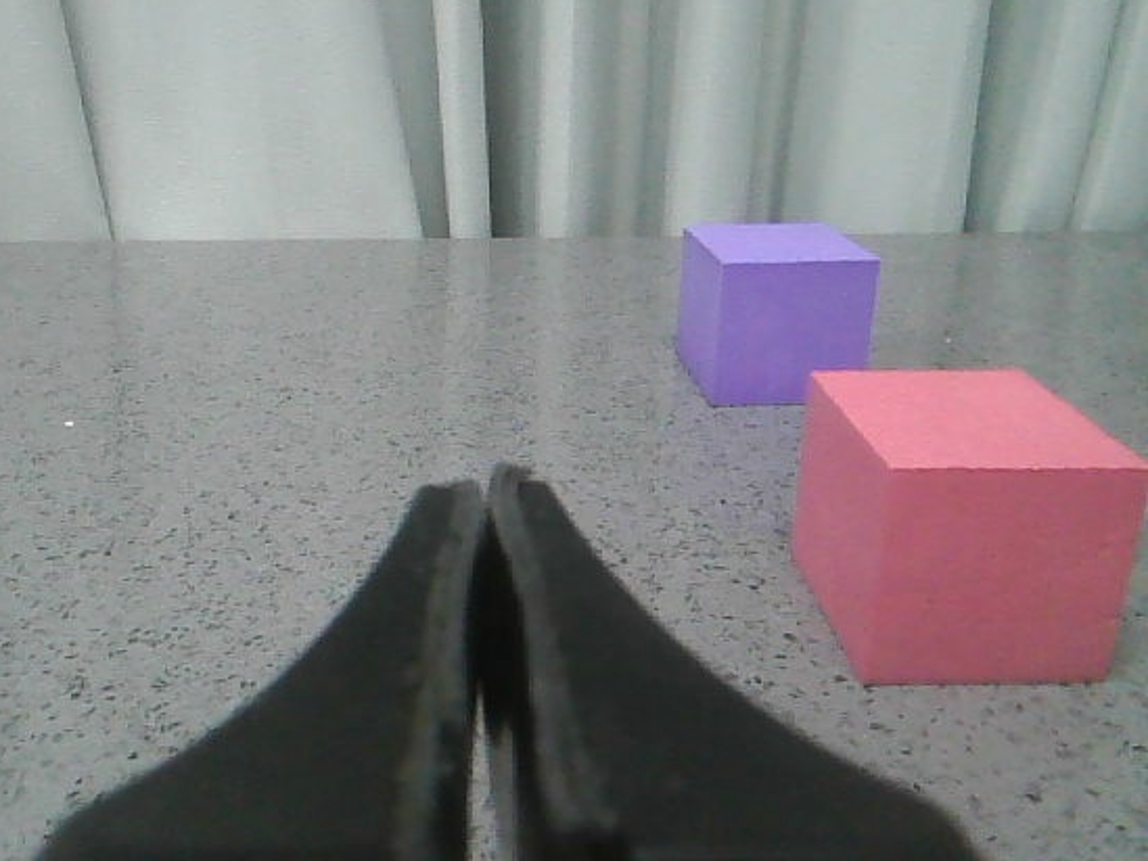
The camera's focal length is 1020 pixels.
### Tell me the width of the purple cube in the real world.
0.08 metres wide.

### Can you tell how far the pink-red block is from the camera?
Roughly 0.24 metres.

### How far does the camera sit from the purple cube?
Roughly 0.39 metres.

